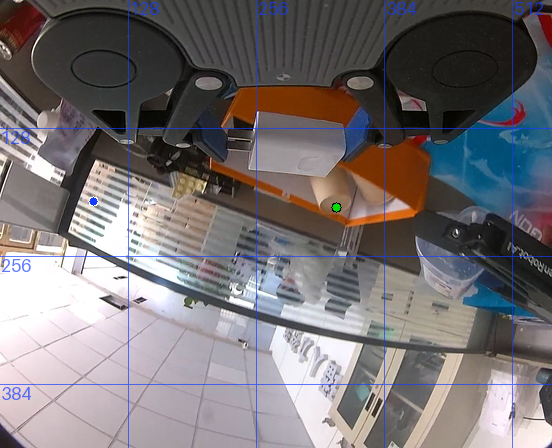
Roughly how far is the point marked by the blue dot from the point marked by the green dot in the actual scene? 555 millimetres
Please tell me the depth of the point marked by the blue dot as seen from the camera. 496 millimetres
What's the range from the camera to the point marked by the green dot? 408 millimetres
